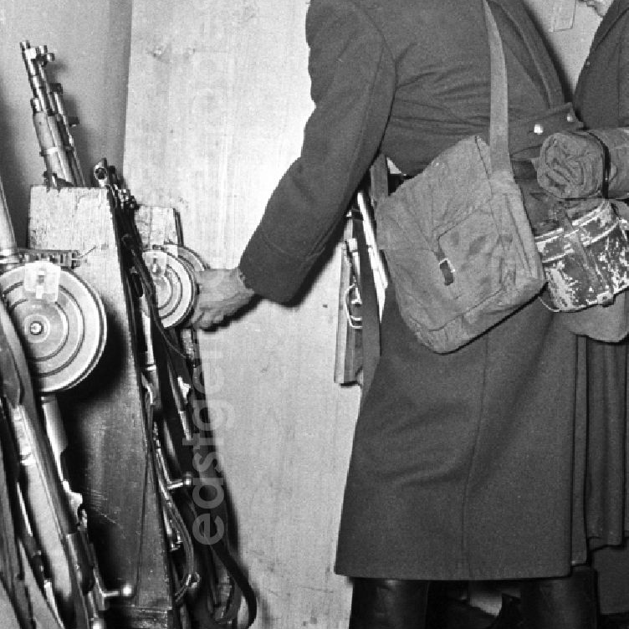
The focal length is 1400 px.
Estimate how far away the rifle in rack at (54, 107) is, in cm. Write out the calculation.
Edge pixels: (41, 45), (65, 187)
Actual size ≈ 22.7 cm
Apparent size = √((65 - 41)² + (187 - 45)²) = 144 px
Distance from the camera = focal length · actual size / apparent size = 1400 · 22.7 / 144 = 220.7 cm
